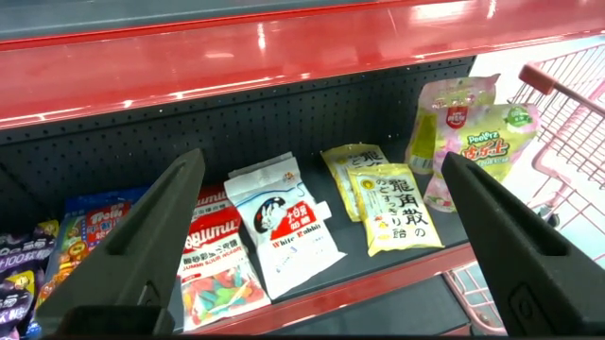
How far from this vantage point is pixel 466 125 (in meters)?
0.505

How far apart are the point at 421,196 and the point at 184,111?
45.9 cm

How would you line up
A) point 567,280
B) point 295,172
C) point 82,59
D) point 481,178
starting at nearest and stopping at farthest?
point 567,280 < point 481,178 < point 82,59 < point 295,172

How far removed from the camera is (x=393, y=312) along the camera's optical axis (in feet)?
2.807

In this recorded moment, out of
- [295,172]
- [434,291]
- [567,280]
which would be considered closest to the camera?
[567,280]

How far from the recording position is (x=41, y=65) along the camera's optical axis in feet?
0.496

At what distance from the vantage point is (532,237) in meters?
0.085

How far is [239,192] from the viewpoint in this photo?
1.813ft

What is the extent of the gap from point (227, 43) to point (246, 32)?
0.012m

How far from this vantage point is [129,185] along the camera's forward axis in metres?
0.585

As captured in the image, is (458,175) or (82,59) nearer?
(458,175)

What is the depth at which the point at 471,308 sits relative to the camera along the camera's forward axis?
85.9cm

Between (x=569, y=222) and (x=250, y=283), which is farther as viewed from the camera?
(x=569, y=222)

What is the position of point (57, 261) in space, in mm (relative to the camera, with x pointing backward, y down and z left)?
(-480, 131, 384)

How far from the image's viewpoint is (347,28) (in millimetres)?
184

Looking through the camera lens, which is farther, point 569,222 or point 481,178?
point 569,222

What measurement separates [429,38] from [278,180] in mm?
410

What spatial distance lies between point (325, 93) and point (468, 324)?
0.748m

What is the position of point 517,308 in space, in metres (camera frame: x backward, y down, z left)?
(-0.082, 0.035, -0.058)

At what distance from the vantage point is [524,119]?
50.4 centimetres

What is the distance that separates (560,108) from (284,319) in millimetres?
596

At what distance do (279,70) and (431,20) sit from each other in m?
0.104

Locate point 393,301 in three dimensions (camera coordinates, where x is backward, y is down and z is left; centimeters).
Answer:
(-87.3, 35.3, -25.7)
